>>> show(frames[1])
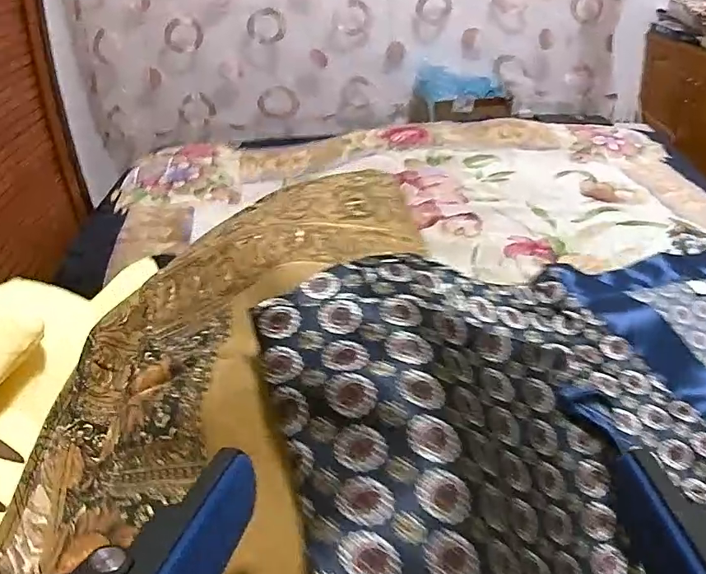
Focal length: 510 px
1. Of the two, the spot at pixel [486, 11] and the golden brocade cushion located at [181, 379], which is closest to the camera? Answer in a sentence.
Weighing the spot at pixel [486, 11] against the golden brocade cushion located at [181, 379] for camera distance, the nearer is the golden brocade cushion located at [181, 379].
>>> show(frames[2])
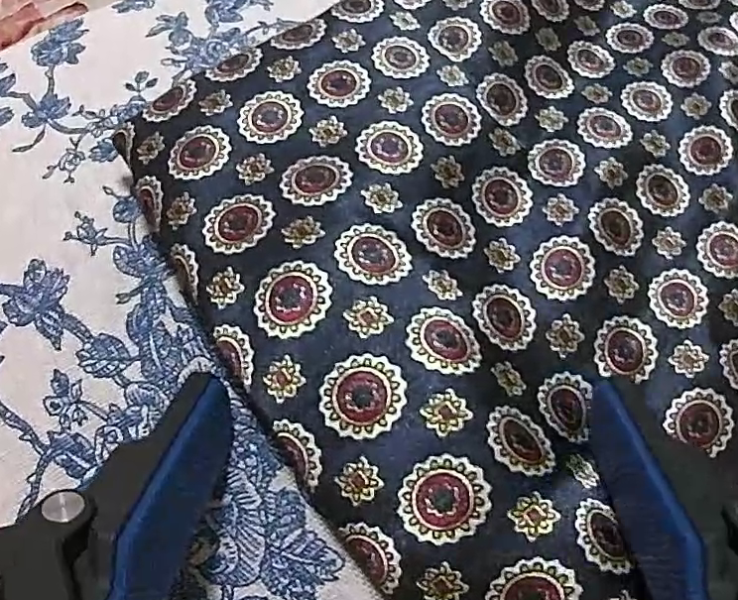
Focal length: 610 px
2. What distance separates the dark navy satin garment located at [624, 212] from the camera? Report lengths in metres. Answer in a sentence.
The dark navy satin garment located at [624, 212] has a depth from the camera of 0.14 m.
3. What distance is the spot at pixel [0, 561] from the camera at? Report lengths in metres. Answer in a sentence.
The camera sees the spot at pixel [0, 561] at a depth of 0.07 m.
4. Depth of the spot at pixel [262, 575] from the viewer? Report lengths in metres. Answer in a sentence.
The camera sees the spot at pixel [262, 575] at a depth of 0.11 m.
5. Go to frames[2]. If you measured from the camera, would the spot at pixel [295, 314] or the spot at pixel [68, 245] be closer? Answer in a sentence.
From the camera's viewpoint, the closer of the spot at pixel [295, 314] and the spot at pixel [68, 245] is the spot at pixel [295, 314].
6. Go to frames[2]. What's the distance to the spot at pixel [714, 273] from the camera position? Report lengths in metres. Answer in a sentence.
The spot at pixel [714, 273] sits 0.13 m from the camera.
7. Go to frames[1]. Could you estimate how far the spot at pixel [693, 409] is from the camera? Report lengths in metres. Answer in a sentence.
The picture puts the spot at pixel [693, 409] at a depth of 0.21 m.
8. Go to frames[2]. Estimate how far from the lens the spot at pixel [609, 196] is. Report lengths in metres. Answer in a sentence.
The depth at the spot at pixel [609, 196] is 0.14 m.
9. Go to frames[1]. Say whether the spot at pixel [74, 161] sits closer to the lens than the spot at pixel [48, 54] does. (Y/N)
N.
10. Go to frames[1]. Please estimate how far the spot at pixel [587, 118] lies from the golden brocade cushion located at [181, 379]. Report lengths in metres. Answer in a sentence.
The Euclidean distance from the spot at pixel [587, 118] to the golden brocade cushion located at [181, 379] measures 2.07 m.
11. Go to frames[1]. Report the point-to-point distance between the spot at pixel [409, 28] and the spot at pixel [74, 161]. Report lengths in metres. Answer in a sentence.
Going straight from the spot at pixel [409, 28] to the spot at pixel [74, 161] covers 1.27 m.
